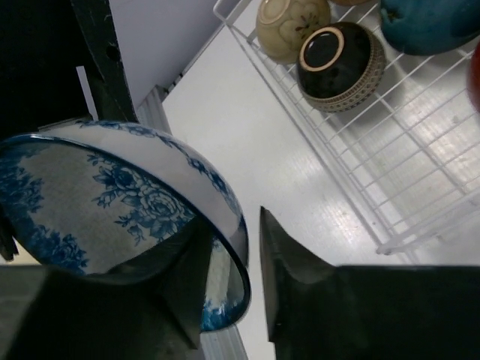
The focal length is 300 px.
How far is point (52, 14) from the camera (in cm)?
16.1
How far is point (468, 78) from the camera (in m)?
0.276
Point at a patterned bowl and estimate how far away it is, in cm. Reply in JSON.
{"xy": [118, 184], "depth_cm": 15.5}
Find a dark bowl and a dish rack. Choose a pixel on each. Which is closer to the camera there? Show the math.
Dark bowl: pixel (340, 64), depth ≈ 32.7 cm
Dish rack: pixel (400, 153), depth ≈ 36.7 cm
Depths: 32.7 < 36.7
Closer: dark bowl
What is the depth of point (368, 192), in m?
0.386
